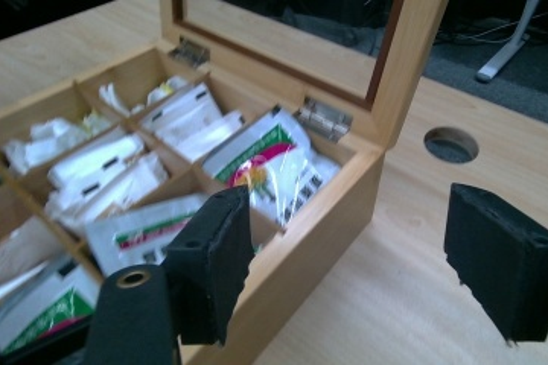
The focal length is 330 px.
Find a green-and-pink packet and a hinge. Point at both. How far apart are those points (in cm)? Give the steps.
Green-and-pink packet: at (261, 155), depth ~ 21.1 cm
Hinge: at (324, 117), depth ~ 21.6 cm
Gap in the image plane ~ 4.8 cm
Depth gap = 21.6 - 21.1 = 0.5 cm
Total distance = sqrt(gap in the image plane**2 + depth gap**2) = sqrt(4.8**2 + 0.5**2) = 4.8 cm
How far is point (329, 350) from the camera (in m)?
0.195
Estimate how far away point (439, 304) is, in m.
0.211
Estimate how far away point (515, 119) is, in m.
0.329
